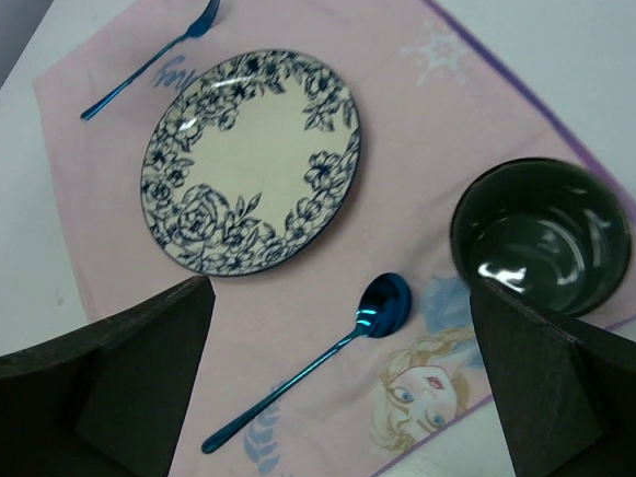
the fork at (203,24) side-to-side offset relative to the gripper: left 15.2 centimeters
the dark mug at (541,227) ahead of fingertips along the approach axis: 11.2 centimeters
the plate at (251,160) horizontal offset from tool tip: left 8.2 centimeters
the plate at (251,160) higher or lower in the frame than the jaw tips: higher
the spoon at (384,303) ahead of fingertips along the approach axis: 7.4 centimeters
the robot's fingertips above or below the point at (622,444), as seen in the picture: above
